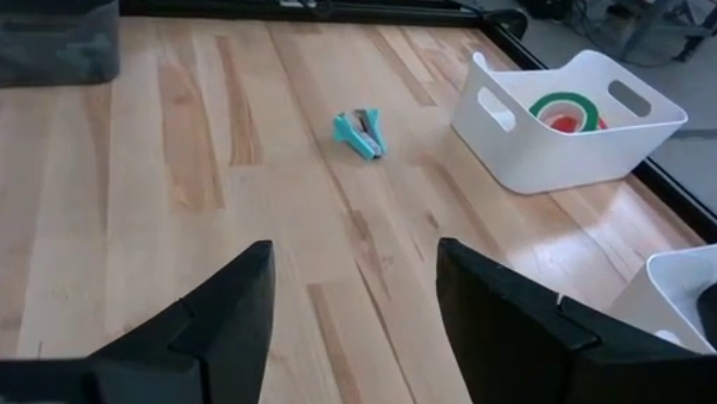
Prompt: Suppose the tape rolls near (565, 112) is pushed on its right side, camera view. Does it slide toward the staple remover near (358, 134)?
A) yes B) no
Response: A

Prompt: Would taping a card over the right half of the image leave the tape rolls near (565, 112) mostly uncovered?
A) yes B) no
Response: B

